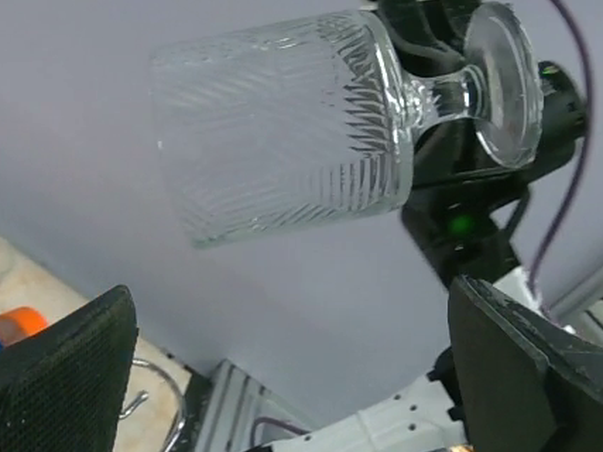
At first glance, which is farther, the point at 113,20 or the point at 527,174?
the point at 113,20

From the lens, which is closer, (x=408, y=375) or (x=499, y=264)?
(x=499, y=264)

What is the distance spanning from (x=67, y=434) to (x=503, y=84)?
0.160 m

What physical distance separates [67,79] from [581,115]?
0.661 m

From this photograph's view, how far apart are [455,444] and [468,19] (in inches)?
17.56

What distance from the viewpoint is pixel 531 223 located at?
0.812 metres

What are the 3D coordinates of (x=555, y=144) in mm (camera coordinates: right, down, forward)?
(157, -50, 376)

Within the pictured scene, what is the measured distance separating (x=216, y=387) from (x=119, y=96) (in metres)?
0.433

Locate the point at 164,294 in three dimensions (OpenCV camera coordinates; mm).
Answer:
(-207, 103, 924)

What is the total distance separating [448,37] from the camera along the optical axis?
0.282m

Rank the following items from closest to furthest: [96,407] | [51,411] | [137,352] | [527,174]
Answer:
[51,411] → [96,407] → [527,174] → [137,352]

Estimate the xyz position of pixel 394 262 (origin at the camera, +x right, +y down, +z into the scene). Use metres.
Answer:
(0.132, 0.051, 0.868)

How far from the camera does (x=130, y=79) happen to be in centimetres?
79.8

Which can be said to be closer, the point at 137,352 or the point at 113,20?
the point at 113,20

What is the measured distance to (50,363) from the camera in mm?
94

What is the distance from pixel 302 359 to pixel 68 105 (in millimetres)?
504

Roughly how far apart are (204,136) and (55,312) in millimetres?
693

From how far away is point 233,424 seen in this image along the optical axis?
86.2 centimetres

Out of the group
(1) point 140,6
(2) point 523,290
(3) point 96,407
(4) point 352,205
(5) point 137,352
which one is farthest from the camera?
(5) point 137,352

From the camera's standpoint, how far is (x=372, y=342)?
92.5 centimetres

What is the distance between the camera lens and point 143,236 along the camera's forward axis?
35.00 inches

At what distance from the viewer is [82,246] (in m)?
0.902

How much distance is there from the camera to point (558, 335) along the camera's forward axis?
0.107 metres
